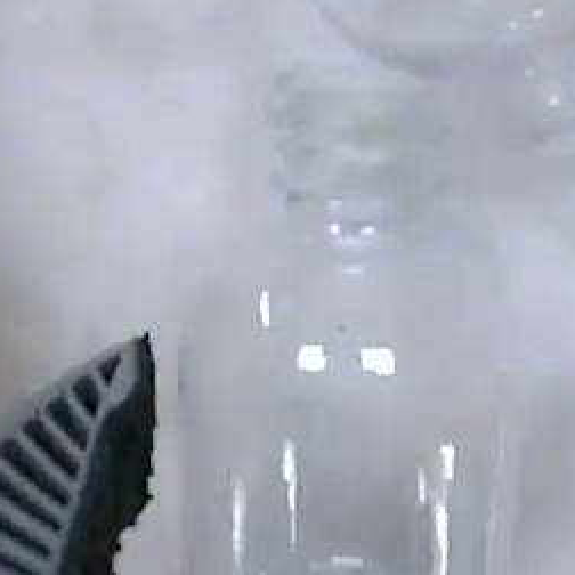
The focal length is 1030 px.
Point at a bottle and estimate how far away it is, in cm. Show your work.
Position in the image: (347, 407)
Edge pixels: (181, 414), (514, 414)
Span in the image = 514 − 181 = 333 px
Physical span ≈ 5.1 cm
Distance from the camera = focal length × physical span ÷ span in the image = 1030 × 5.1 ÷ 333 = 15.8 cm
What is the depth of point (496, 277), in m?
0.147
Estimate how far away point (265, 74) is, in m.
0.141
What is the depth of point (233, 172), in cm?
14.6
